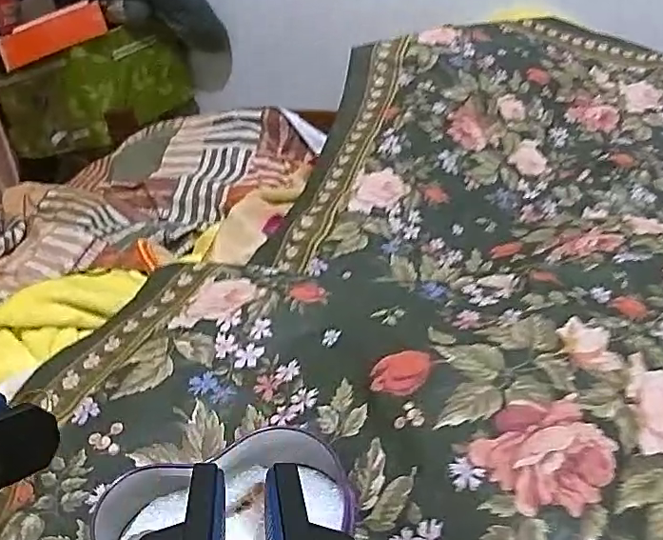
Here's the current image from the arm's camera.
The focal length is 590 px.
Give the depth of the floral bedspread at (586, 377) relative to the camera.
Maybe 252 millimetres.
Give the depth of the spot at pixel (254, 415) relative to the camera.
Maybe 276 millimetres.
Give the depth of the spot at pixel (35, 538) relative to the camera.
Maybe 223 millimetres.
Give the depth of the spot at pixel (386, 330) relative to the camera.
Maybe 292 millimetres.
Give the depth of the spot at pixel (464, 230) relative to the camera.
Maybe 521 millimetres.
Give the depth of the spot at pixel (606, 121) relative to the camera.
Maybe 615 millimetres.
